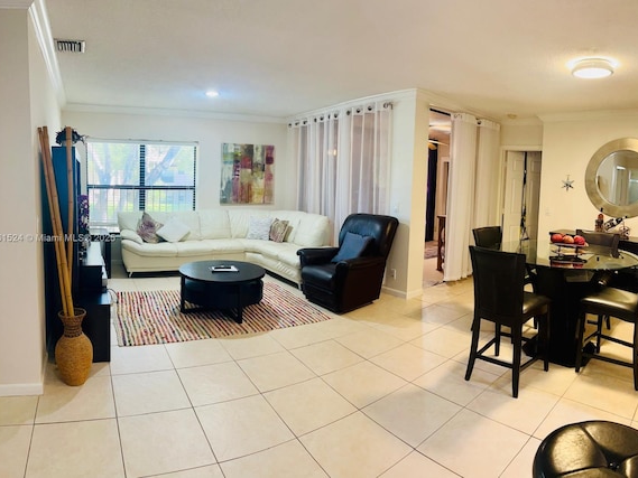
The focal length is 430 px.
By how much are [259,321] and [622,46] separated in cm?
377

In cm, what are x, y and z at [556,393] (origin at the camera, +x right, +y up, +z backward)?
(166, -108, -298)

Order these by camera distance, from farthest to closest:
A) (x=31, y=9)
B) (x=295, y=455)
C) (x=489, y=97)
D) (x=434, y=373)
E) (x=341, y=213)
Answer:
1. (x=341, y=213)
2. (x=489, y=97)
3. (x=434, y=373)
4. (x=31, y=9)
5. (x=295, y=455)

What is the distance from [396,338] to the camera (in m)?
3.94

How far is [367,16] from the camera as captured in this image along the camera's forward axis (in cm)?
279

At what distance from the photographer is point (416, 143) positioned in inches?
198

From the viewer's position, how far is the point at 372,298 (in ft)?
16.4

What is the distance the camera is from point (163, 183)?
712cm

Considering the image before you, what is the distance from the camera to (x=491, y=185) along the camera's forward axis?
6.66 metres

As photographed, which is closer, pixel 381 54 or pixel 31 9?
pixel 31 9

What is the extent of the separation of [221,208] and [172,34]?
4.24 metres

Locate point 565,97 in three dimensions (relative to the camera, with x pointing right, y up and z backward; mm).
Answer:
(2765, 1584, -4781)

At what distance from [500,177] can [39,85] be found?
606 cm

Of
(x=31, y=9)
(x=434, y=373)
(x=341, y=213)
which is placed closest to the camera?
(x=31, y=9)

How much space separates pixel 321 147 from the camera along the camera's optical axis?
654cm

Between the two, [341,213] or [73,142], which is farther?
[341,213]

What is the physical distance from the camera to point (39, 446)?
227 cm

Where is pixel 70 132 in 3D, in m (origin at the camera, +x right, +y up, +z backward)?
(-1.72, 0.74, -3.05)

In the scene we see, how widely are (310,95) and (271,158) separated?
2.34m

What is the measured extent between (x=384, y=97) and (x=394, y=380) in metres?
3.45

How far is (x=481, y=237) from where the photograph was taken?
448 cm

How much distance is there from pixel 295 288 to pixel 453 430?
11.3ft
